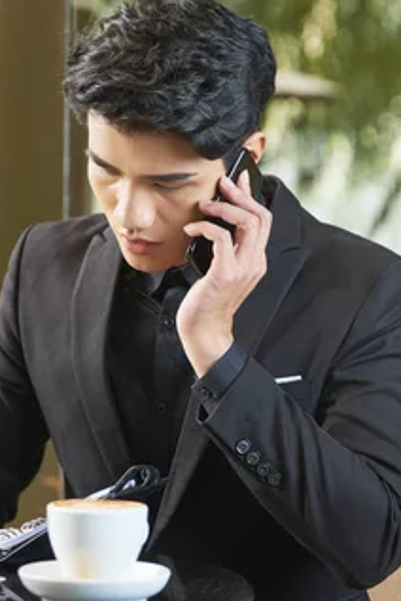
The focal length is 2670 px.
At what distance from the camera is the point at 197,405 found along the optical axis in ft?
10.1

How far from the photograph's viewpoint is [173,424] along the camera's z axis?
3.33 meters

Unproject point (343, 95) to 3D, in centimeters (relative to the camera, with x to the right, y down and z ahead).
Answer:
(38, -55, 719)

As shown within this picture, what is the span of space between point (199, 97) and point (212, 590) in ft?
2.07

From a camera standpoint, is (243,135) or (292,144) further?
(292,144)

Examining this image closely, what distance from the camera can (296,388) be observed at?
128 inches

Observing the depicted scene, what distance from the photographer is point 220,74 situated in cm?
314

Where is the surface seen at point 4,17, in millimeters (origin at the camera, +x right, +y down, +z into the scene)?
(-375, -542, 5100)

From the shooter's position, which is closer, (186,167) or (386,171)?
(186,167)

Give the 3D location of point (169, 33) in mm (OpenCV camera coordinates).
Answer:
(-37, -314, 3125)

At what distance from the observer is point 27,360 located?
3.55 m

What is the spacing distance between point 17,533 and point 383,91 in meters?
4.30

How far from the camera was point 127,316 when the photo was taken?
349 cm

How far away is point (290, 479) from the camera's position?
295 cm

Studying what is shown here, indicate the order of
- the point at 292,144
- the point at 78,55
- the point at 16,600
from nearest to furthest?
the point at 16,600
the point at 78,55
the point at 292,144

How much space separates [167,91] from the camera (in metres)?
3.06

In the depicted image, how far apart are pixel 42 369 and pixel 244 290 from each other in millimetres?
540

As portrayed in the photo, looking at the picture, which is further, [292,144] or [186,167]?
[292,144]

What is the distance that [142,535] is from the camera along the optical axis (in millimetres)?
2620

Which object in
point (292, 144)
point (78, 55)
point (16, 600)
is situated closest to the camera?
point (16, 600)

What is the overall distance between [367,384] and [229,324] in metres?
0.26

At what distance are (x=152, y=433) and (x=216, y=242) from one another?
0.40 metres

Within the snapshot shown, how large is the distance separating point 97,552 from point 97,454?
0.81 m
